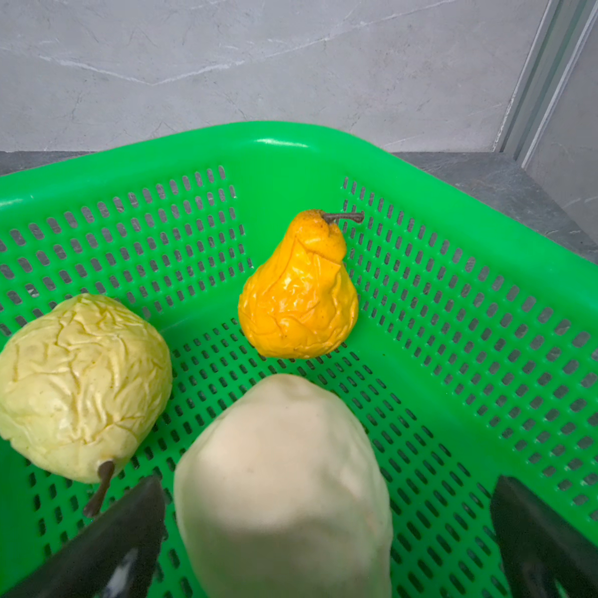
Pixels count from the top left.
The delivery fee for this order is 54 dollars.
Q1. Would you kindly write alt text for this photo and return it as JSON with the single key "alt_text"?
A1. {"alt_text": "Two wrinkled pear-like items and a smooth, pale rounded object in a green perforated basket, with dark gripper tips at the lower edge."}

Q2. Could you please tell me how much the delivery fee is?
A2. The delivery fee is 54 dollars.

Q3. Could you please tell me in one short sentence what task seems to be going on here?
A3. A gripper seems to be reaching for, or letting go of, an item in a basket.

Q4. the yellow-green pear at (79, 385) vs the thing at (283, 476), which is further away
A4. yellow-green pear

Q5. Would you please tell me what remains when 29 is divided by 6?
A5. A remainder of 5

Q6. Straight-line distance, the yellow-green pear at (79, 385) to the thing at (283, 476)? In cm, please. Leave out the unit.
A6. 8.7

Q7. Would the orange pear at (298, 305) go between two walls 2 cm apart?
A7. No

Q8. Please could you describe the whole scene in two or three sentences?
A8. A bright green perforated basket sits on a grey surface in front of a pale grey wall with faint veins. Inside are a wrinkled yellow-green item with a dark stem, a shiny orange pear shape, and a smooth cream-coloured rounded object. Two dark, blurry gripper tips show at the bottom of the view.

